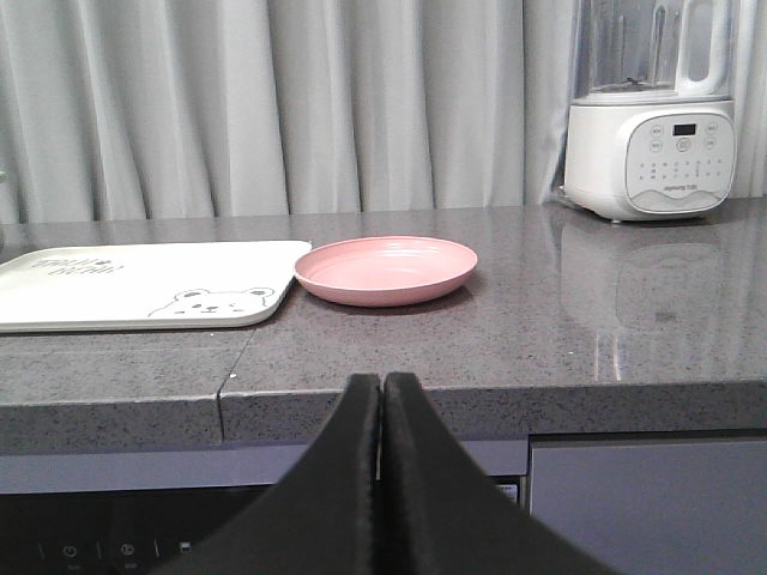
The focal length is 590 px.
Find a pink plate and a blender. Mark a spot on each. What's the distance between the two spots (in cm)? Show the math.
Pink plate: at (390, 270), depth: about 67.8 cm
Blender: at (651, 131), depth: about 78.9 cm
Gap across the image: about 39.3 cm
Depth gap = 78.9 - 67.8 = 11.1 cm
Straight-line distance = sqrt(gap across the image^2 + depth gap^2) = sqrt(39.3^2 + 11.1^2) = 40.8 cm
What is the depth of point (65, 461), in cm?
45.7
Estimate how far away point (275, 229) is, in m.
0.93
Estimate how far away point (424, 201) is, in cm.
104.3
